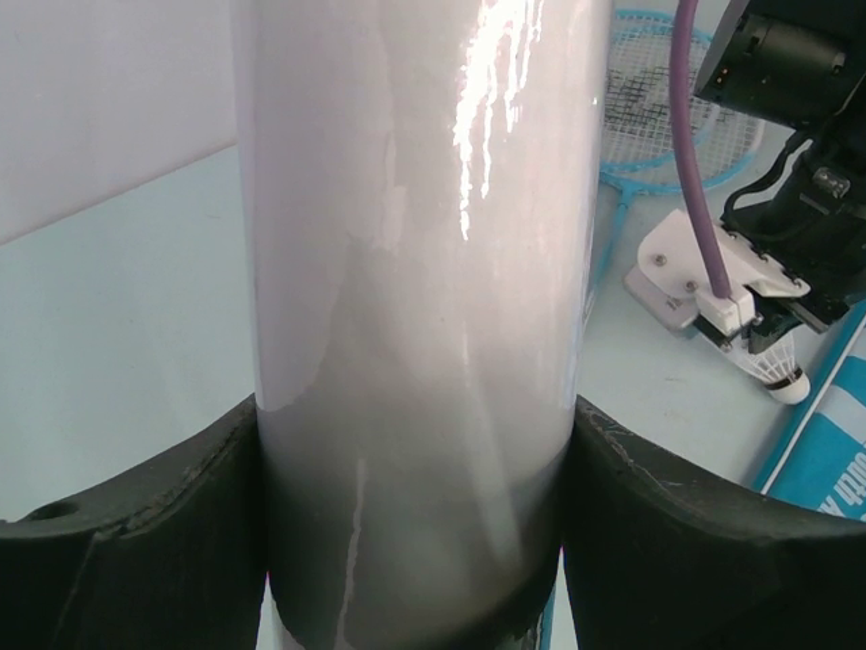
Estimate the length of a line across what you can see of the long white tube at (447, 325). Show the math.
True size ≈ 5.5 cm
Opposite edges: (256, 325), (581, 325)
Apparent size = 581 - 256 = 325 px
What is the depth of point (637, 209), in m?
0.52
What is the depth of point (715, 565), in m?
0.06
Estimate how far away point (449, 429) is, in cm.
8.9
